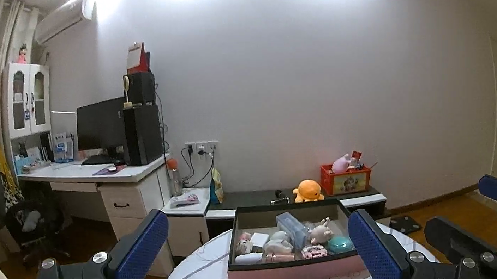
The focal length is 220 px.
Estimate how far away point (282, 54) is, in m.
1.420
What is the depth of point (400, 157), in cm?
156.9
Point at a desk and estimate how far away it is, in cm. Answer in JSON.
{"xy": [85, 173], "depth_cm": 107.6}
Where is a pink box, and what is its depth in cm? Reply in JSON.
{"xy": [297, 277], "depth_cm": 34.0}
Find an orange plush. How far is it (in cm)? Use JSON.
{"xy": [307, 191], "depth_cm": 129.5}
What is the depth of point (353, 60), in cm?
142.8
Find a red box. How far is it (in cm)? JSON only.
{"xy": [345, 179], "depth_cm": 136.4}
